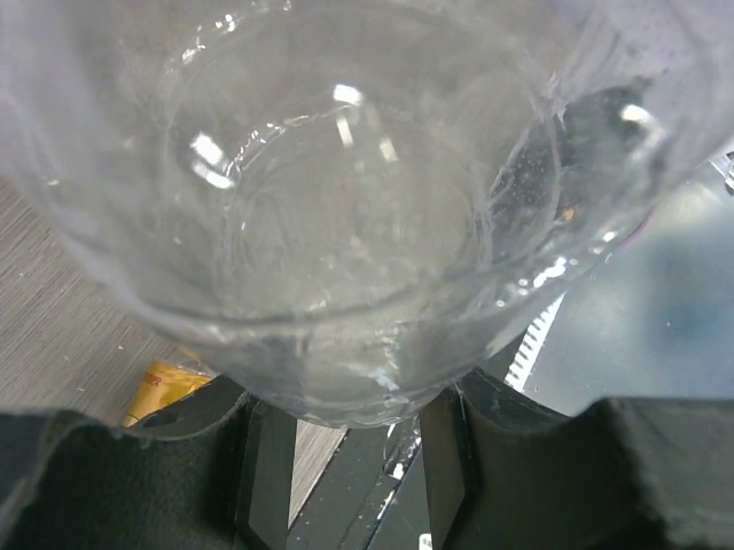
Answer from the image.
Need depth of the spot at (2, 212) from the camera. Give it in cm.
29.5 centimetres

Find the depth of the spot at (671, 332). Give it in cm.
51.5 centimetres

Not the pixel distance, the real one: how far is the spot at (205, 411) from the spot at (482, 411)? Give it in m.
0.048 metres

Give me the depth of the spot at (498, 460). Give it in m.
0.052 metres

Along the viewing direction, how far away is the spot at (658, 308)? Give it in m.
0.515 metres

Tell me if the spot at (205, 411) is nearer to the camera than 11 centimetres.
yes

